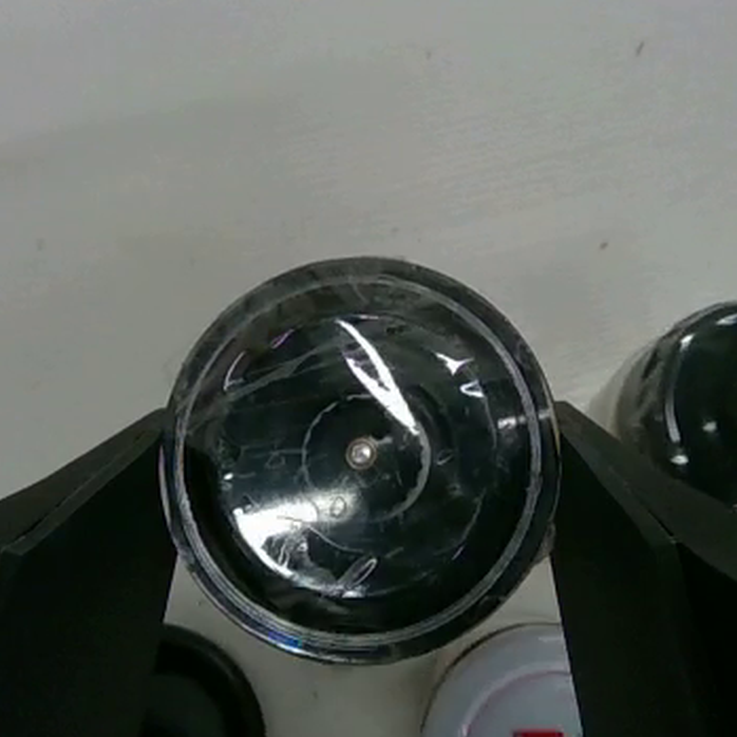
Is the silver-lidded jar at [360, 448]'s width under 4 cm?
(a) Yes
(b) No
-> (b) No
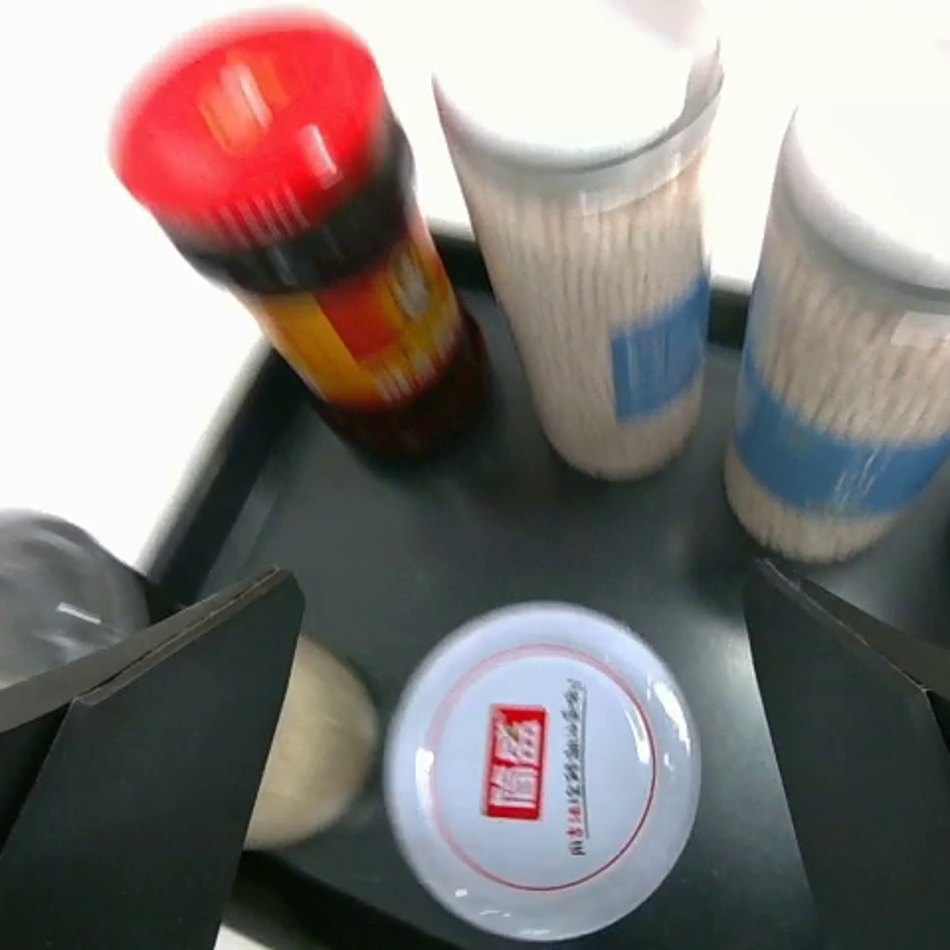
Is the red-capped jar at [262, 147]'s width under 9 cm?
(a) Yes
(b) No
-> (a) Yes
